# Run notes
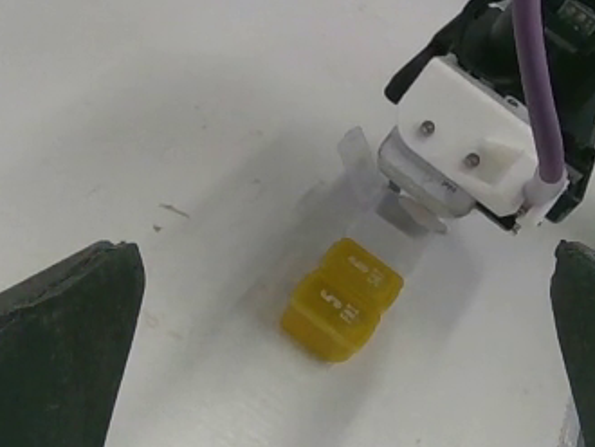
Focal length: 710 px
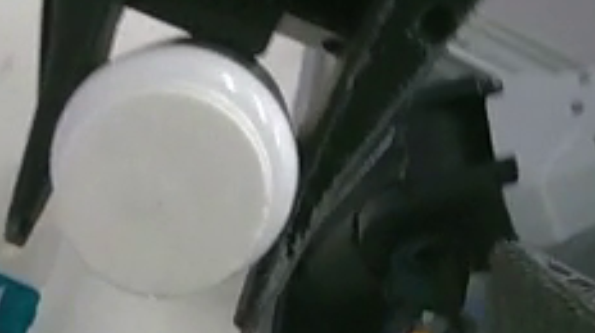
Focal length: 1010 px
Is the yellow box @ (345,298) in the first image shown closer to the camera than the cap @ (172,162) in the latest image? Nope
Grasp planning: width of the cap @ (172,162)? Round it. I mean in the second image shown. Roughly 0.05 m
